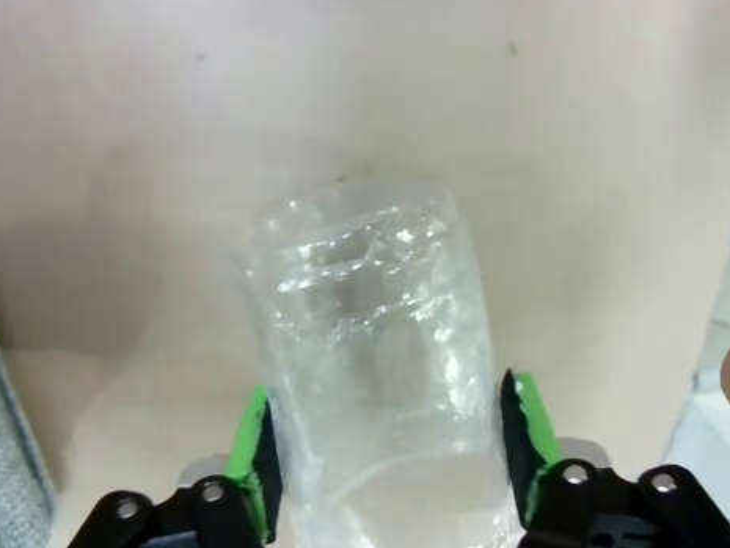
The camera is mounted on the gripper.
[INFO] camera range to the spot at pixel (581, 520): 8.8 cm
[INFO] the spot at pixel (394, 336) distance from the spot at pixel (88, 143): 10.5 cm
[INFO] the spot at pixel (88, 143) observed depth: 14.9 cm
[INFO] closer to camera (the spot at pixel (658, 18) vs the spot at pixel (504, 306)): The spot at pixel (658, 18)
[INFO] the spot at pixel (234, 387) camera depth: 18.9 cm
